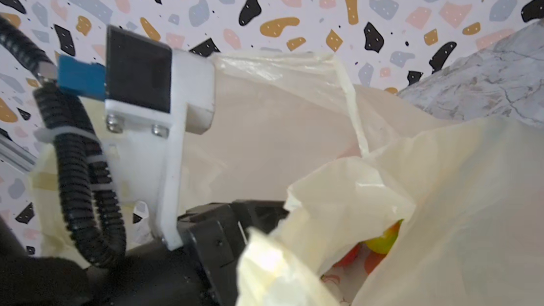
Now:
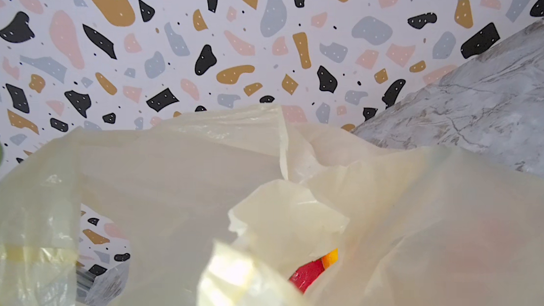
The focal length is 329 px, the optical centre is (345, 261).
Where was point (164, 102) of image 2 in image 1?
[206, 53]
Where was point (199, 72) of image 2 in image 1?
[242, 22]
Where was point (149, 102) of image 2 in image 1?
[191, 52]
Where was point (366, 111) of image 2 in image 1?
[411, 75]
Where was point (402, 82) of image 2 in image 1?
[453, 45]
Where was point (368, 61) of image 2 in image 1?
[419, 19]
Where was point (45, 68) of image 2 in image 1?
[91, 10]
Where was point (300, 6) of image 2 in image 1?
out of view
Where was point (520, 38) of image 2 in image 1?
out of view
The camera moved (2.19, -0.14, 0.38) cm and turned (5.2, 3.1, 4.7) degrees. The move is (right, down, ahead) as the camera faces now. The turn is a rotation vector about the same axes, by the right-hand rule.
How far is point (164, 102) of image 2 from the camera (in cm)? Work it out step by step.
Same point in image 1: (206, 53)
Lens distortion: small, but non-square pixels can throw off triangulation
Depth by eye ≈ 57.7 cm
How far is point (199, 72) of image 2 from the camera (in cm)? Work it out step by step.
Same point in image 1: (242, 22)
Lens distortion: small, but non-square pixels can throw off triangulation
Depth by eye ≈ 54.5 cm
